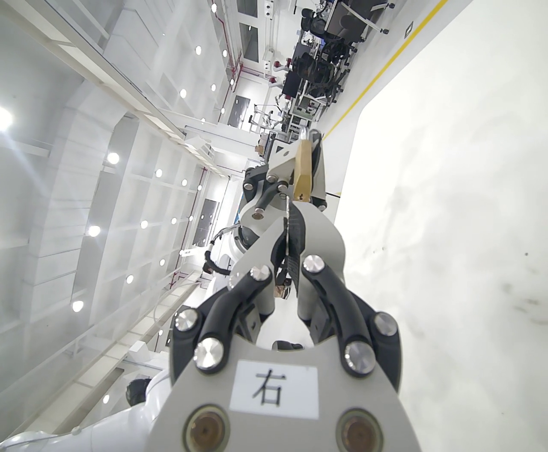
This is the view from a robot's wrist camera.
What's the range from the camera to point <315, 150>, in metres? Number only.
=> 0.153
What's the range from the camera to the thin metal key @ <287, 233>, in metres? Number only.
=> 0.115
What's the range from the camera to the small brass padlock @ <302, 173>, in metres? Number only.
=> 0.140
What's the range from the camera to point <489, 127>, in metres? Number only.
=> 0.183
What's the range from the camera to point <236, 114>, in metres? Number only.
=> 6.325
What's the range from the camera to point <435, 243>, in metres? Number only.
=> 0.218
